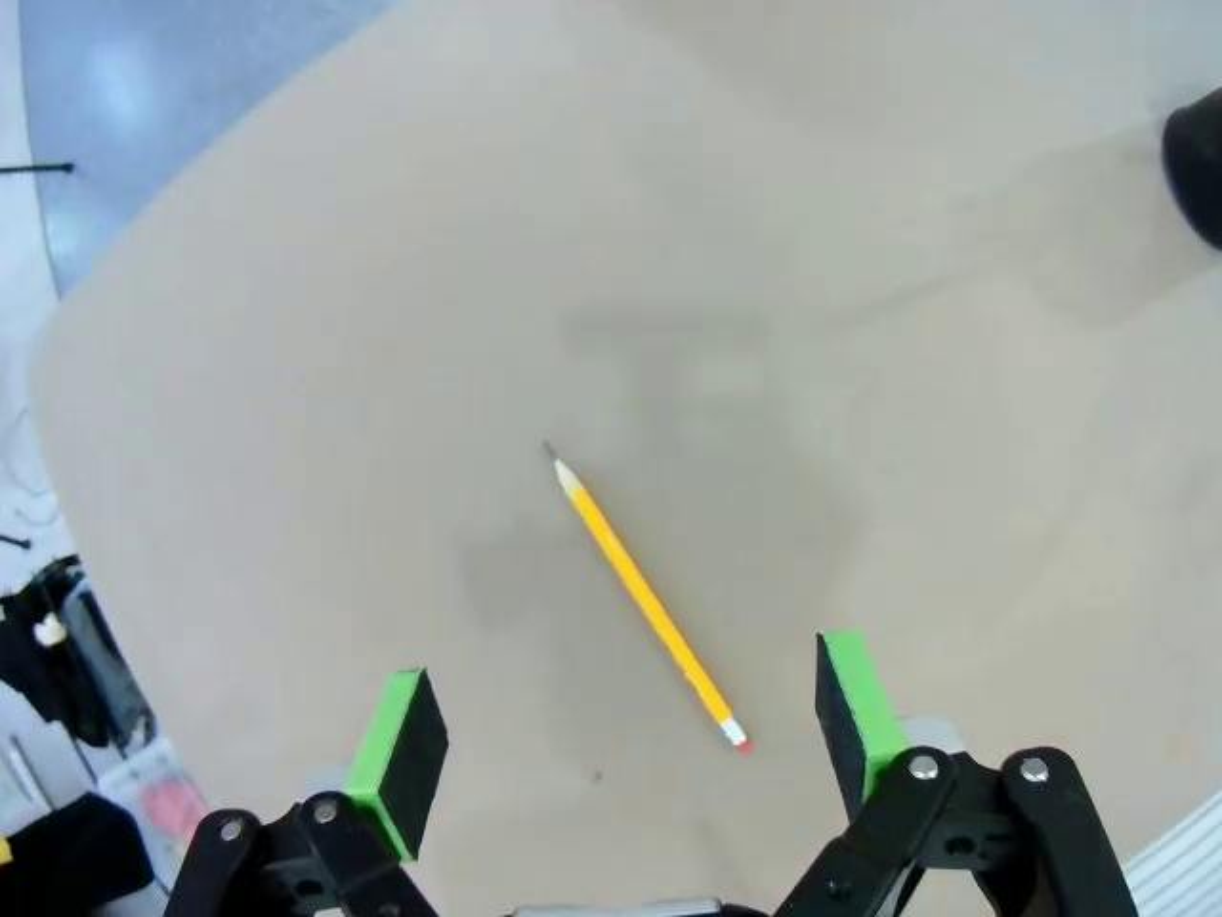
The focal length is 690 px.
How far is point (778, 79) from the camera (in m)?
0.269
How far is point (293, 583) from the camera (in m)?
0.317
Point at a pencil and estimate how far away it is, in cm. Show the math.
Pixel: (648, 598)
Edge pixels: (545, 445), (745, 750)
Span in pixels = sqrt((745 - 545)^2 + (750 - 445)^2) = 365 px
Actual span ≈ 16.4 cm
Distance from the camera = focal length * actual span / span in pixels = 690 * 16.4 / 365 = 31.0 cm
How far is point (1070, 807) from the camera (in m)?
0.077
